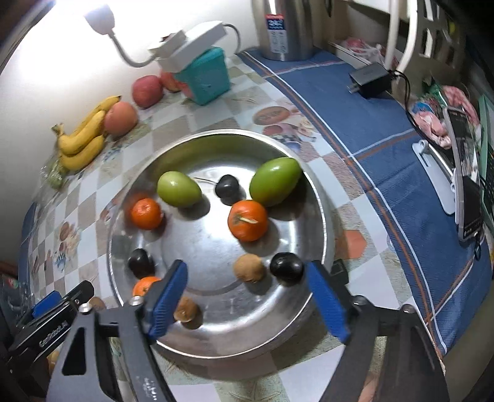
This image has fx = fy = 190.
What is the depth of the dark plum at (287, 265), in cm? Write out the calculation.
Physical size ≈ 2.4 cm
Endpoints: (281, 280), (293, 253)
Apparent size = sqrt((293 - 281)^2 + (280 - 253)^2) = 30 px
Distance = focal length * physical size / apparent size = 190 * 2.4 / 30 = 15.2 cm
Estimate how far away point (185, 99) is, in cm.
30.5
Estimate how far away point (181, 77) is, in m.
0.230
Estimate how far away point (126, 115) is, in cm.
27.5
